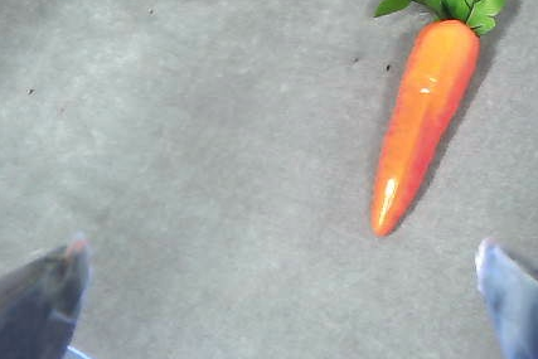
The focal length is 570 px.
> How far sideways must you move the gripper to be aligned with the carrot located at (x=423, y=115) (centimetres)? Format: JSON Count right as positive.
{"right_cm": 8.2}
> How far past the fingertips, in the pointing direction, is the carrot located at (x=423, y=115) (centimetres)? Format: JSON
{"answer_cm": 21.1}
